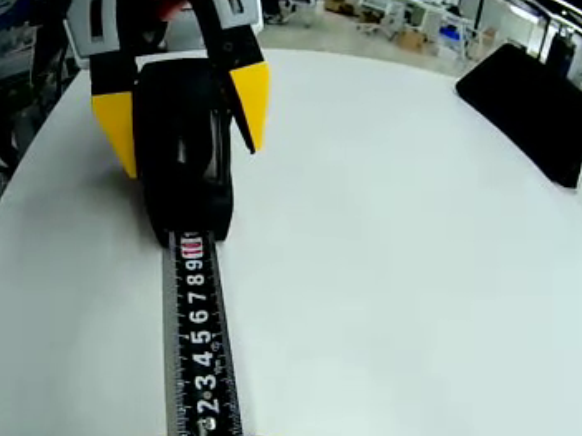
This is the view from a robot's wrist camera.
Estimate how far from the lens pixel 360,22 is. Report lengths in cm. Just the number. 329.2
Estimate how far from the lens pixel 40,383 is. Report lengths in cm. Just the number. 11.4
Estimate how far from the lens pixel 85,249 is. Report lengths in cm. Just the number. 17.4
Estimate how far from the lens pixel 373,403 is. Report lengths in cm. Just the number. 13.9
